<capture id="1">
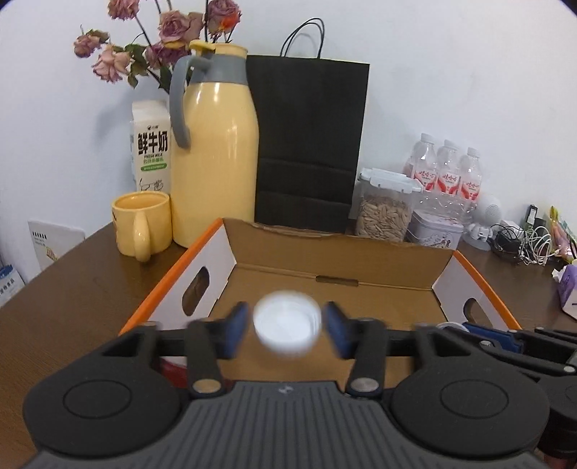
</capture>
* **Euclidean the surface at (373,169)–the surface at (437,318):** 346 millimeters
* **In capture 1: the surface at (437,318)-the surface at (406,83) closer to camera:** The surface at (437,318)
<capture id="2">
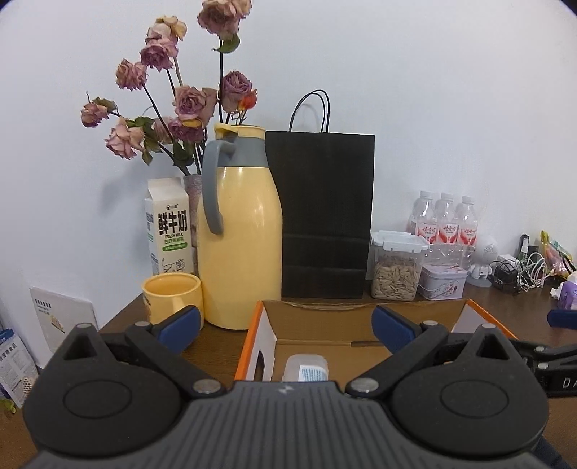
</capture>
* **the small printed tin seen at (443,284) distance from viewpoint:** 504 millimeters
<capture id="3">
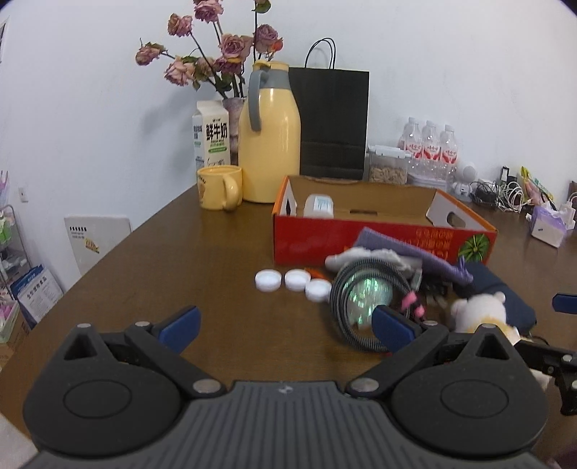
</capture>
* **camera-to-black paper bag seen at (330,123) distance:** 633 millimeters
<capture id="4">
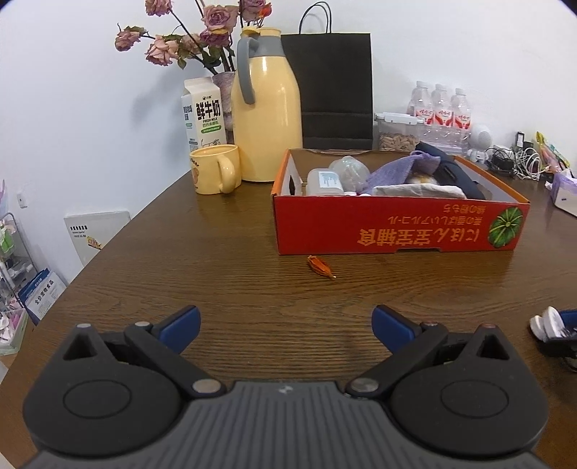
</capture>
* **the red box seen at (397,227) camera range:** 268 millimeters
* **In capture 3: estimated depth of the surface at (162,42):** 634 millimeters
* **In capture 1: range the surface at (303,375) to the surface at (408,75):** 602 millimeters
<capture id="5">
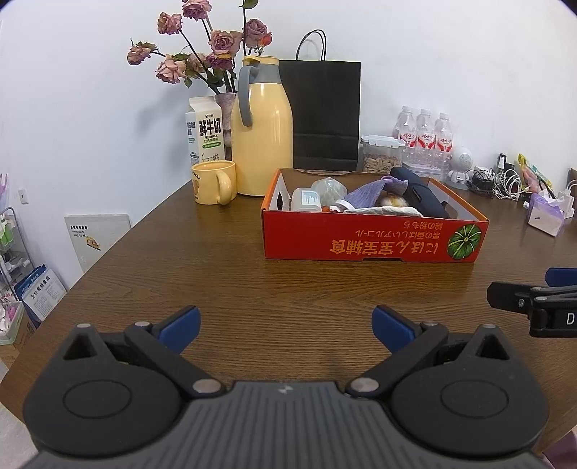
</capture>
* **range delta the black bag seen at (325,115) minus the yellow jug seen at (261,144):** 94 millimeters
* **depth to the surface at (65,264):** 1095 millimeters
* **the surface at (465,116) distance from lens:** 669 millimeters
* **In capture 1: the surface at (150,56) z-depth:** 396 millimeters
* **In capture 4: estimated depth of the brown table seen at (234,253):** 312 millimeters
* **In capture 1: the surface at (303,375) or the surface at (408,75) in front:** The surface at (303,375)
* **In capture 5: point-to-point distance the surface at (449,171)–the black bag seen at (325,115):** 451 millimeters
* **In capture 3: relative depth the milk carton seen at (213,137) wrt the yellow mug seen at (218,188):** 85 millimeters
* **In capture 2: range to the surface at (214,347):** 359 millimeters
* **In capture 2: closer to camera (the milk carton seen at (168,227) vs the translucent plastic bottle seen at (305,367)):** The translucent plastic bottle
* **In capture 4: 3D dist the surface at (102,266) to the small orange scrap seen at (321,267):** 284 millimeters
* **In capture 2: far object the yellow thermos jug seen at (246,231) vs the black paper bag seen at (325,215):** The black paper bag
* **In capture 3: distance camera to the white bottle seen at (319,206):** 370 millimeters
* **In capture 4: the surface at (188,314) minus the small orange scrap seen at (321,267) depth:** -135 millimeters
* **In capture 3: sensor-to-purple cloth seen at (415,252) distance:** 255 millimeters
